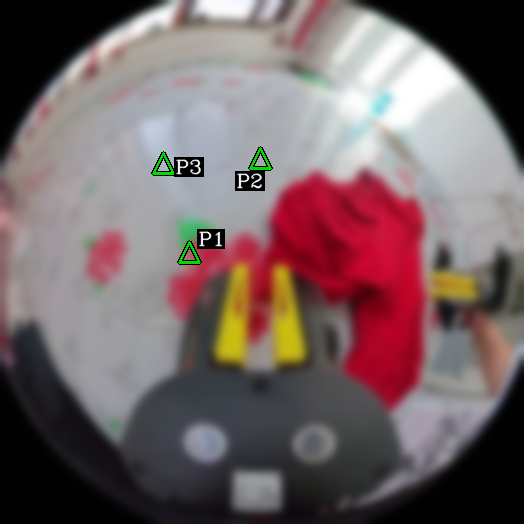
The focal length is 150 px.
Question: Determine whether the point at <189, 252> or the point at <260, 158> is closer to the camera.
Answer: point at <189, 252>

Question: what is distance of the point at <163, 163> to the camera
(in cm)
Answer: 22.0

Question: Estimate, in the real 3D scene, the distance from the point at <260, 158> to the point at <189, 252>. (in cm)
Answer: 23.6

